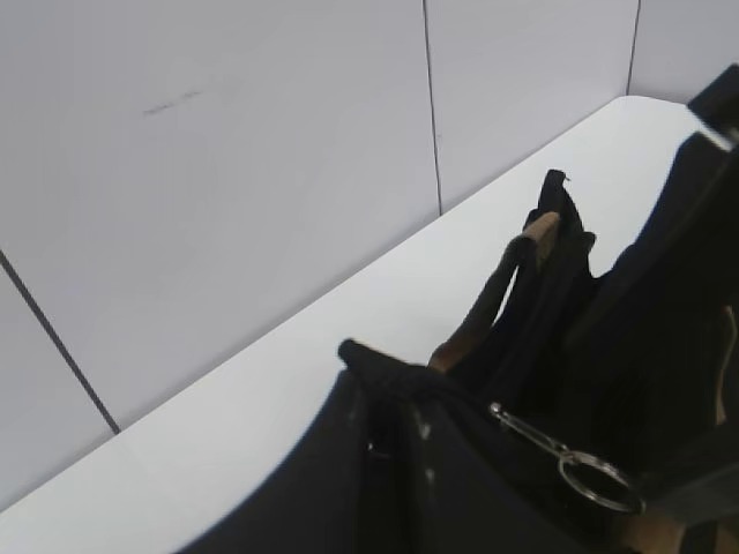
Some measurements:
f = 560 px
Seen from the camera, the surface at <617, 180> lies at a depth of 56.8 cm.
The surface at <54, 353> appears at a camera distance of 37.5 cm.
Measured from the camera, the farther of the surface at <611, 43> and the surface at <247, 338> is the surface at <611, 43>.
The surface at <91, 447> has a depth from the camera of 41.9 cm.
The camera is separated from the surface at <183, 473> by 39.3 cm.
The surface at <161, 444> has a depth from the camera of 41.3 cm.
